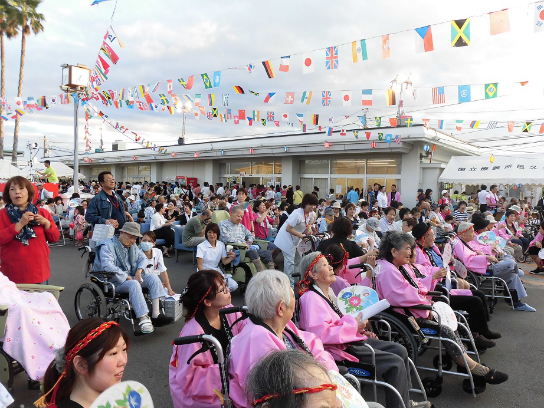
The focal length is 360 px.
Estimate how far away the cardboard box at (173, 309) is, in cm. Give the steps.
Edge pixels: (175, 293), (175, 321)
Actual size ~ 32.8 cm
Size in the image = 321 - 293 = 28 px
Distance = focal length * actual size / size in the image = 360 * 32.8 / 28 = 421.7 cm
